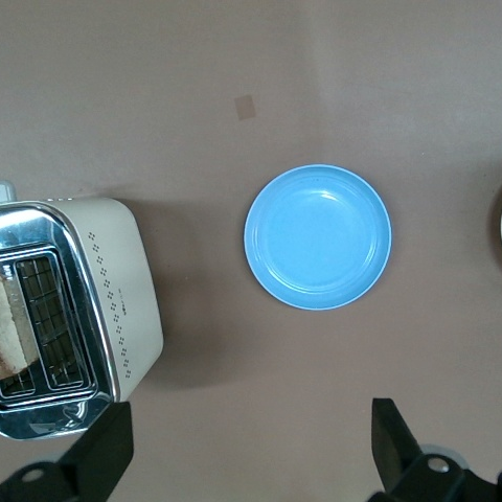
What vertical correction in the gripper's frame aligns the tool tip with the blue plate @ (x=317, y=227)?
The TCP, moving up or down in the end effector's frame to center on the blue plate @ (x=317, y=227), needs to go 7 cm up.
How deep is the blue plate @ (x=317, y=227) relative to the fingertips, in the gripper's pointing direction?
About 41 cm, forward only.
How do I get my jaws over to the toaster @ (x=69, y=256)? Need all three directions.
About 20 cm to the left, 4 cm up and 24 cm forward.
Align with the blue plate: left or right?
Easy: right.
